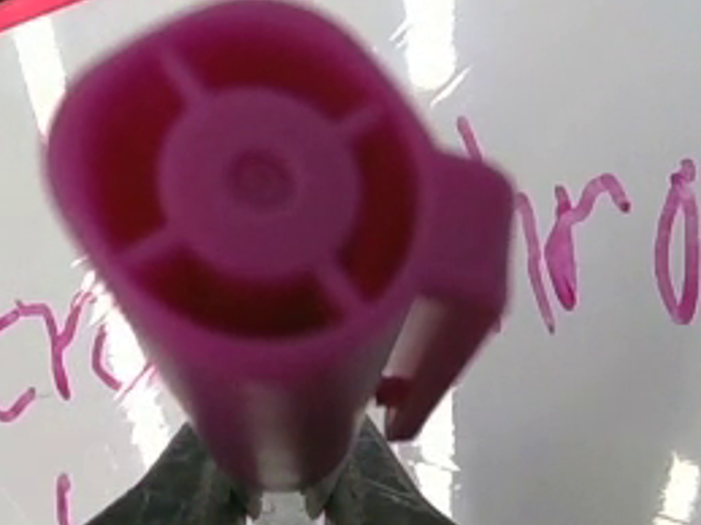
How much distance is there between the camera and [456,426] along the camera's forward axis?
212mm

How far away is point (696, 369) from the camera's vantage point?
0.196 meters

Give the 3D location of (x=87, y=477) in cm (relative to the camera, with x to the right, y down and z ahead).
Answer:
(-6.1, 5.0, 24.4)

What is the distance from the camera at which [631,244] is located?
0.196 m

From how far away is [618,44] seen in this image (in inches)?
7.51

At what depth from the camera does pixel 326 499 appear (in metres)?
0.109

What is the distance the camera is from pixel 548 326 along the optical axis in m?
0.203

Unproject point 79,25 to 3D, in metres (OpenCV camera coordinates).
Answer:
(-0.057, -0.050, 0.223)

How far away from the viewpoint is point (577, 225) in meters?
0.198

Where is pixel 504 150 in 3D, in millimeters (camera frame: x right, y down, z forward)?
(28, -21, 200)

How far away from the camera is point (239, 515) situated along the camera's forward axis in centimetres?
11.2

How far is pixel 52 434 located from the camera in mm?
244

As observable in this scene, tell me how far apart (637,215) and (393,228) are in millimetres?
147

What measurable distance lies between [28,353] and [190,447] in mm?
132
